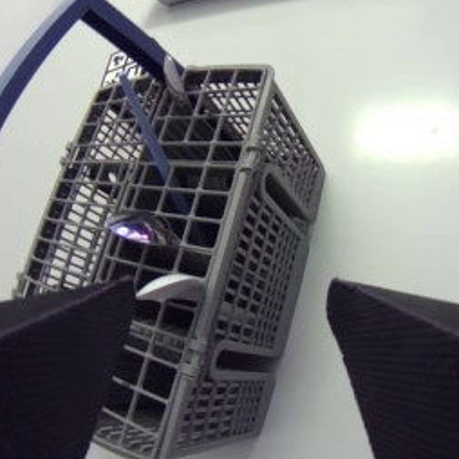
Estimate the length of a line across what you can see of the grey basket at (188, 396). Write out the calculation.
Physical size ~ 18.2 cm
Edges: (41, 219), (299, 290)
Apparent size = sqrt((299 - 41)**2 + (290 - 219)**2) = 268 px
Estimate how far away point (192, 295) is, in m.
0.180
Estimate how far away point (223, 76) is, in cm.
23.8
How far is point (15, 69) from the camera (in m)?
0.160
